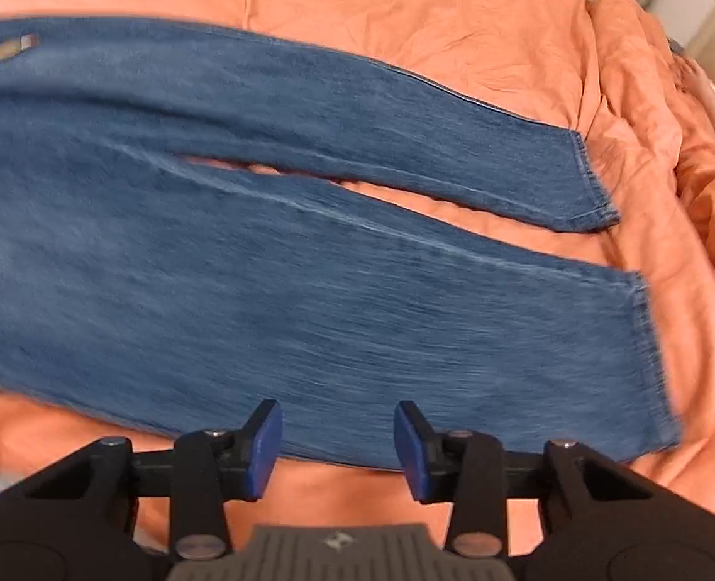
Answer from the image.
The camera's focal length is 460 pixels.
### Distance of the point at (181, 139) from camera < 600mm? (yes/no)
yes

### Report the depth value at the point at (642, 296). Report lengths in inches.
I'd estimate 13.5in.

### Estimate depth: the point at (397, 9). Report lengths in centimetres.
Estimated at 54.3cm.

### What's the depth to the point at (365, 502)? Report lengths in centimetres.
Maybe 23.6cm.

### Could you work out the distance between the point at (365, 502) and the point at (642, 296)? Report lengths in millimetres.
Looks like 280mm.

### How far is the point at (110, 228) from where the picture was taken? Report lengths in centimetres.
Estimated at 30.2cm.

